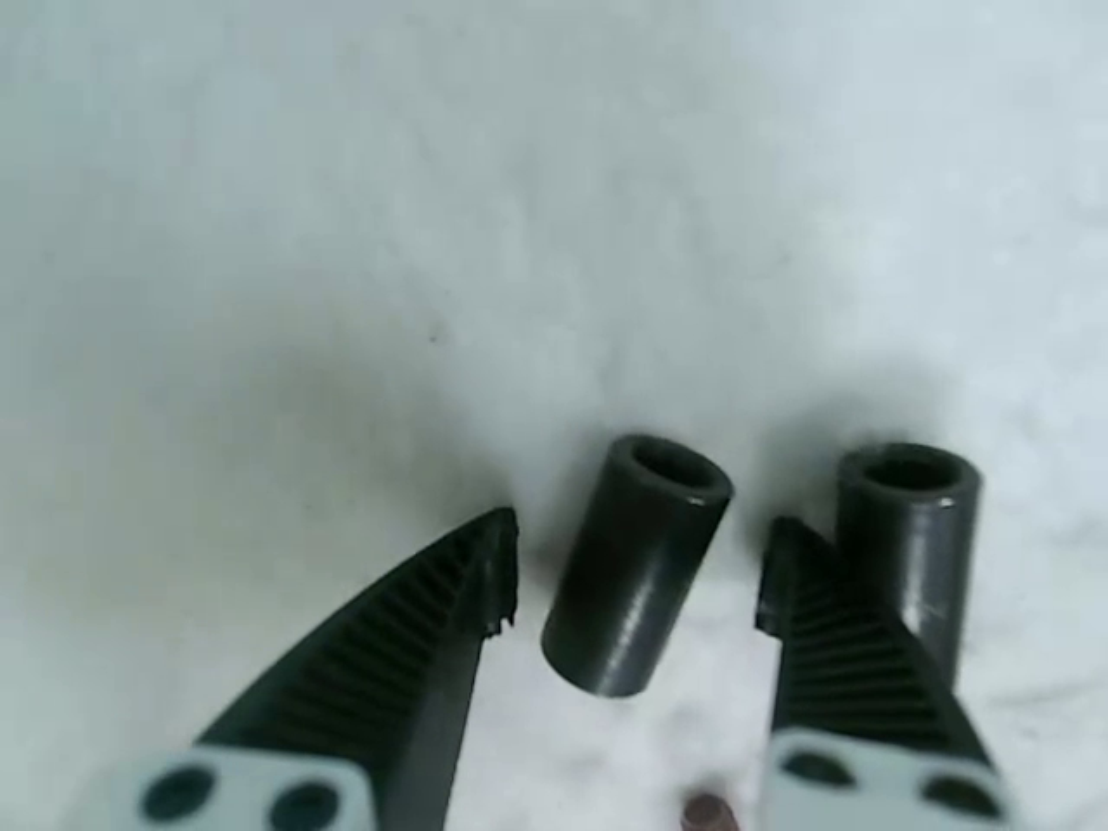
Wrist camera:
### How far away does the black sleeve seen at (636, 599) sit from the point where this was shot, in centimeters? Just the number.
11

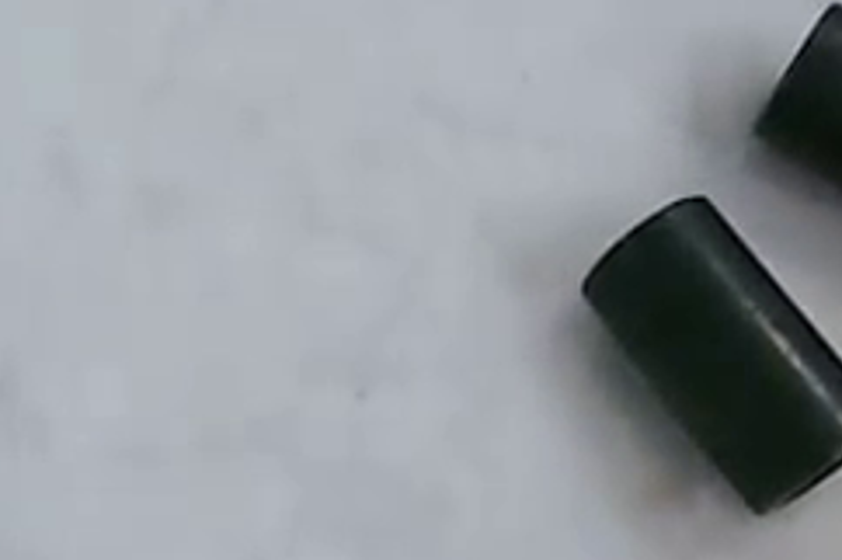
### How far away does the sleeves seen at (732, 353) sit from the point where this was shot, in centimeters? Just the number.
18

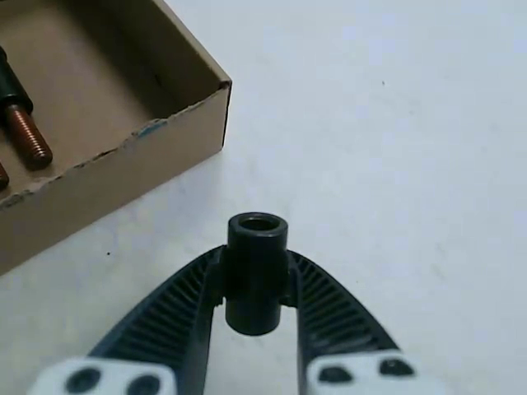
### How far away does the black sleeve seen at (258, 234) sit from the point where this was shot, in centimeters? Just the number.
12

